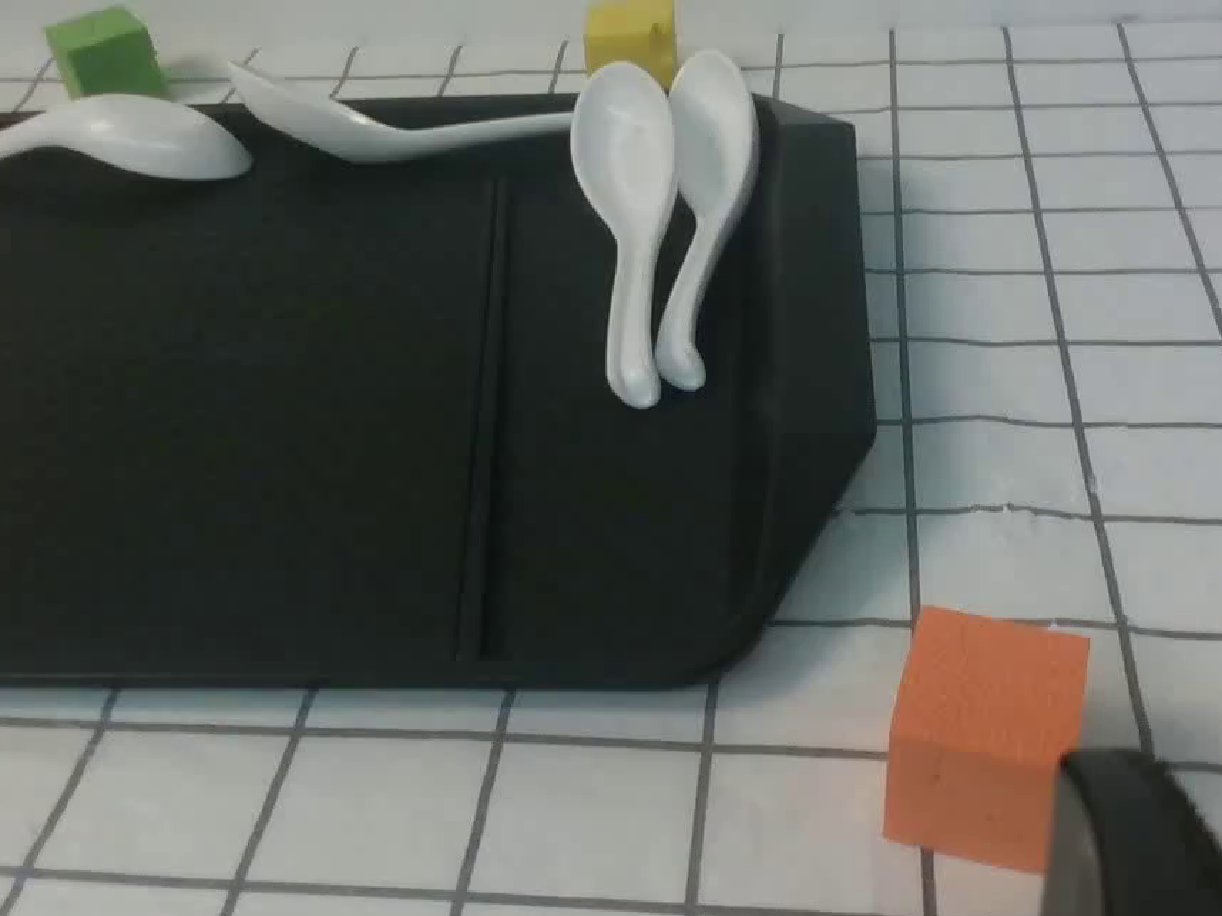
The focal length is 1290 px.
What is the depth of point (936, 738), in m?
0.23
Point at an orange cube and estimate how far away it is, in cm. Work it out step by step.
Location: (984, 735)
Opposite edges: (956, 858), (1009, 620)
Size in pixels = √((1009 − 956)² + (858 − 620)²) = 244 px
Real size ≈ 4.7 cm
Depth = focal length × real size ÷ size in pixels = 1290 × 4.7 ÷ 244 = 24.8 cm
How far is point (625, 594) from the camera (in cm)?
30.5
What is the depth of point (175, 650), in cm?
30.3
